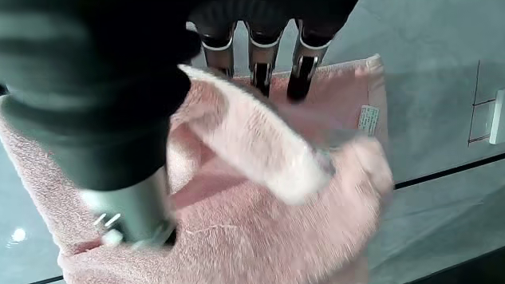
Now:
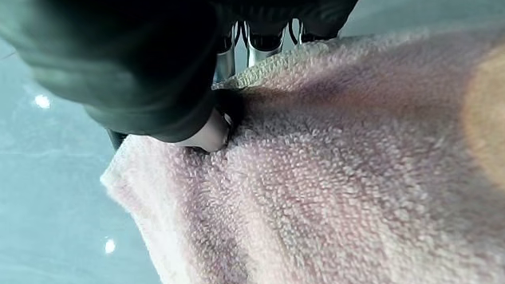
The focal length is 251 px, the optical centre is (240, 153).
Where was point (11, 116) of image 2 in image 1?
out of view
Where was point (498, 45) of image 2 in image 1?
hidden
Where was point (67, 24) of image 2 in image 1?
on the gripper
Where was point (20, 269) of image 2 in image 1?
out of view
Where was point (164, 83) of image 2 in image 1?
on the gripper
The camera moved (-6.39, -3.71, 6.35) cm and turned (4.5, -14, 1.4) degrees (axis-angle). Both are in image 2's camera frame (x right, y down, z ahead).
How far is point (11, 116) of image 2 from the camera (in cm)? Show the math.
Same point in image 1: out of view, so can't triangulate
Depth ≈ 28.8 cm
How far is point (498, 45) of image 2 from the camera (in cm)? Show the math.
Same point in image 1: hidden, so can't triangulate
Depth ≈ 13.0 cm
